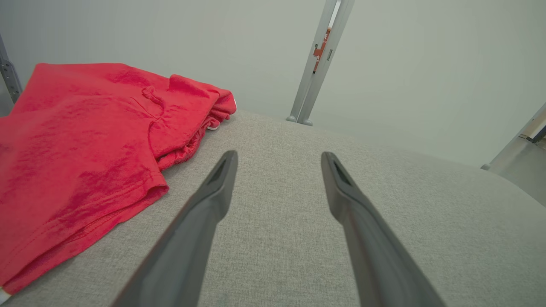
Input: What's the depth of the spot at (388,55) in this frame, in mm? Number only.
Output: 685
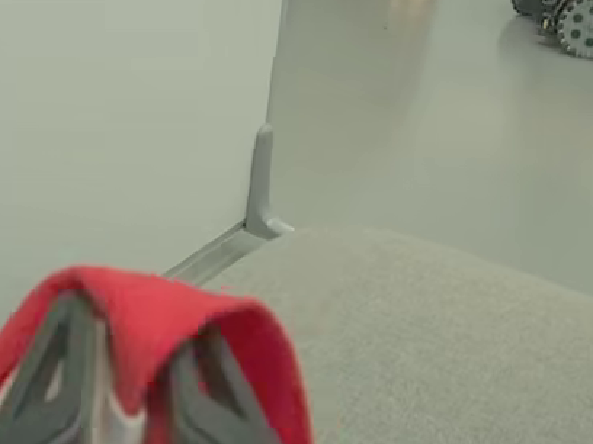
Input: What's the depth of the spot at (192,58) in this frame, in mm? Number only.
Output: 926
